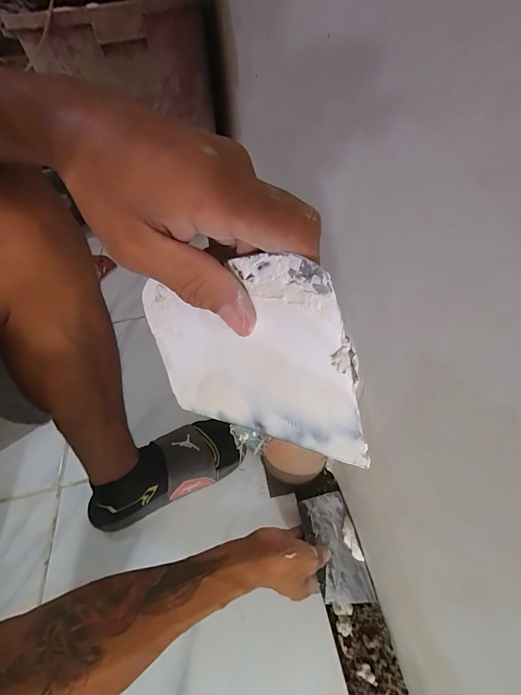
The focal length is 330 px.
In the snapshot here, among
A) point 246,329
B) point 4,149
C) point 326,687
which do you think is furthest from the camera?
point 326,687

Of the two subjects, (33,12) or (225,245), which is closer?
(225,245)

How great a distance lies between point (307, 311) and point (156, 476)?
0.448 meters

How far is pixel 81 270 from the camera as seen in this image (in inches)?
10.91

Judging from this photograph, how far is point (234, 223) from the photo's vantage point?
12.0cm

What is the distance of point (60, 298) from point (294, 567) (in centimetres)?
37.5

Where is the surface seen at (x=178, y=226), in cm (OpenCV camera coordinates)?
(-3.2, -4.7, 12.7)

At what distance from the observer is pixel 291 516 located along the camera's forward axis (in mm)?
522

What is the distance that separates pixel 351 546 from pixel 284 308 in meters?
0.468

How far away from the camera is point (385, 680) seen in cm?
40.9

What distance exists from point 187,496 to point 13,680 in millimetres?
331

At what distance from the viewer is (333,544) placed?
46.5cm

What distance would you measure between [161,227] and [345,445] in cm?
12.1

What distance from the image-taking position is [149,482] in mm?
486

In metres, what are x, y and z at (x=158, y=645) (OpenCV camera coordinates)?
(-0.088, 0.258, 0.285)

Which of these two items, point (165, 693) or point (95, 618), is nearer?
point (95, 618)

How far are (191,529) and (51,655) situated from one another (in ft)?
0.970

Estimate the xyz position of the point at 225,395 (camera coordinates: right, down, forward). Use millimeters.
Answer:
(-20, 28, 193)

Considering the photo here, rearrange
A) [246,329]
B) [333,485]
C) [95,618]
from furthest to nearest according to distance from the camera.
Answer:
[333,485], [95,618], [246,329]

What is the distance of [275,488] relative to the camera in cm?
54.6

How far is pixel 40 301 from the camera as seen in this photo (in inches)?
10.28

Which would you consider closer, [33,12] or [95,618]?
[95,618]

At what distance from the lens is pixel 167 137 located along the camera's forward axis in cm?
11.8
